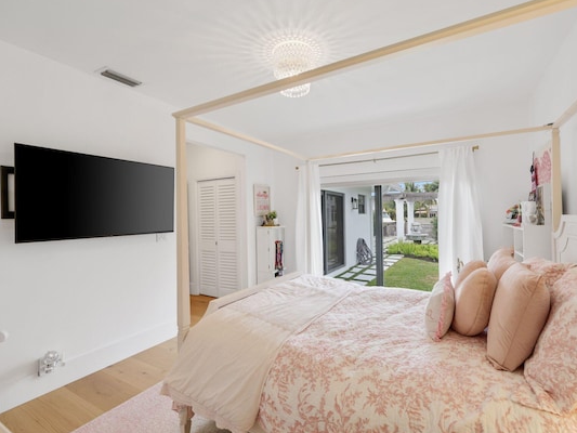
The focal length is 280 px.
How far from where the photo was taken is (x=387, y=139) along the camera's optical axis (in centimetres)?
355

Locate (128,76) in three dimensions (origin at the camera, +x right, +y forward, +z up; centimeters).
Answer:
(-135, 253, 120)

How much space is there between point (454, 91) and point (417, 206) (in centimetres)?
139

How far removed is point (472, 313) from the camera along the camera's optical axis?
129 centimetres

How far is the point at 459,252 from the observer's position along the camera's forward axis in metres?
2.97

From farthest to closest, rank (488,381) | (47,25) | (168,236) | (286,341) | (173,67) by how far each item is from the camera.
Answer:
(168,236) > (173,67) > (47,25) > (286,341) > (488,381)

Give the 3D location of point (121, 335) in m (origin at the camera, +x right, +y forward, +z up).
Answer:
(-1.52, 2.75, -1.09)

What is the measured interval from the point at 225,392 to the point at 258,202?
3.09 metres

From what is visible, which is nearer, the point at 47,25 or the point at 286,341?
the point at 286,341

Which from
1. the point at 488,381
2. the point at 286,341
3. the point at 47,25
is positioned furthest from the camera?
the point at 47,25

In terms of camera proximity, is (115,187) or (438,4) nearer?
(438,4)

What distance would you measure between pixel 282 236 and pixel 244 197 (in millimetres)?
862

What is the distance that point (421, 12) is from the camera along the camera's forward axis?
1.62 meters

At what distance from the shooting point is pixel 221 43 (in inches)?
78.9

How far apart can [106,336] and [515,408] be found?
117 inches

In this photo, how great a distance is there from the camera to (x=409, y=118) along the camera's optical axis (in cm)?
333

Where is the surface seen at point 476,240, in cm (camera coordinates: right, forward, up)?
(202, 286, -26)

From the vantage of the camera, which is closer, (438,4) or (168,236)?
(438,4)

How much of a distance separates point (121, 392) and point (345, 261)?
3.54m

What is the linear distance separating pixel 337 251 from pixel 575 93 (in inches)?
141

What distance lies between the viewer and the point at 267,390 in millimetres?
1310

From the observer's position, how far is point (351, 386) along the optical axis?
113cm

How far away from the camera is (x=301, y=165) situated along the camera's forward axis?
167 inches
